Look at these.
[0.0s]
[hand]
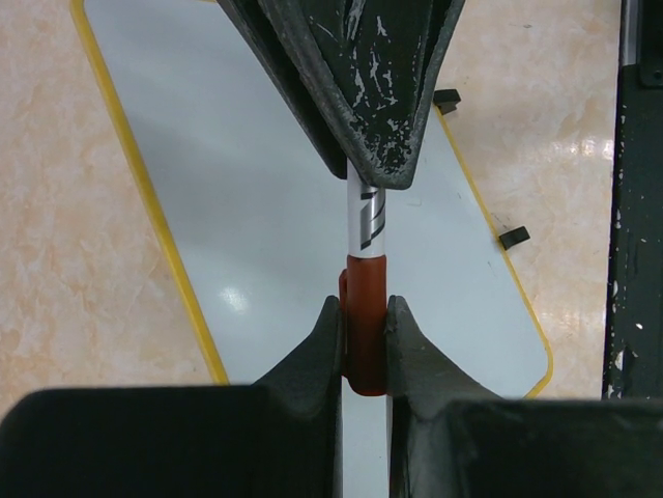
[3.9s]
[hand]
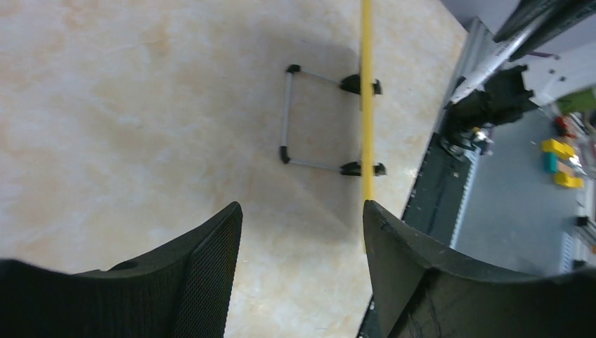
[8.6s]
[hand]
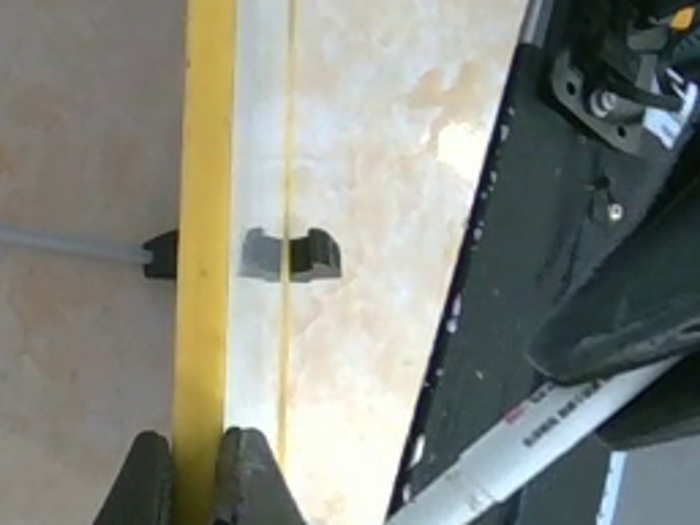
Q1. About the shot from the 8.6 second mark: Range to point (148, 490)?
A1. 11.4 cm

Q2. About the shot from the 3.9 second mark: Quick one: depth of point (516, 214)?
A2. 66.8 cm

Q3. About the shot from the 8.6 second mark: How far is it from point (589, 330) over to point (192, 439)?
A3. 7.2 cm

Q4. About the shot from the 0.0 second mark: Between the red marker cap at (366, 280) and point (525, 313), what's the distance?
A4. 31.2 cm

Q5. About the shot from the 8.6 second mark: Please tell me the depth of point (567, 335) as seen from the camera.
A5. 19.0 cm

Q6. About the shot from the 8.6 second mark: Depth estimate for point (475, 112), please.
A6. 54.9 cm

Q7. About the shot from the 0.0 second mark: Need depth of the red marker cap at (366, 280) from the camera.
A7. 12.0 cm

